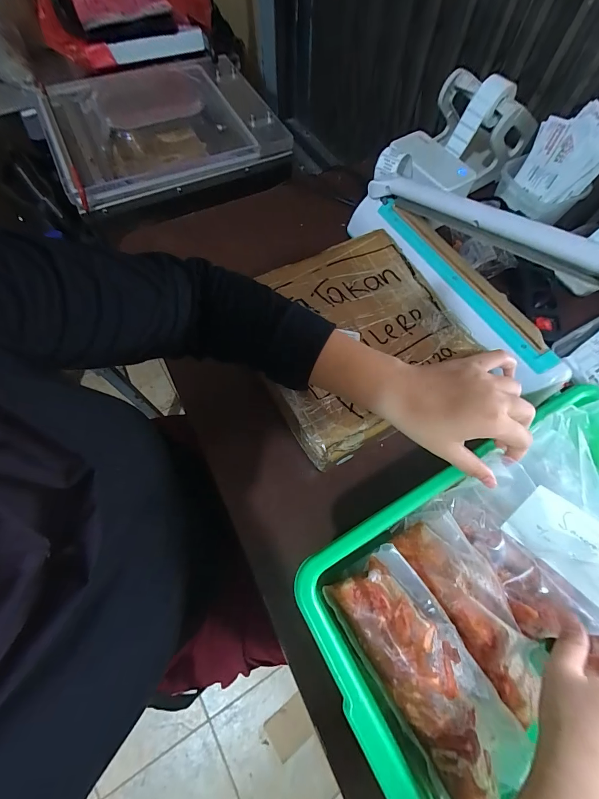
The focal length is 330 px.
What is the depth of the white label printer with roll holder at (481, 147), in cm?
57.8
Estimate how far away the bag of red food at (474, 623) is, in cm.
33.0
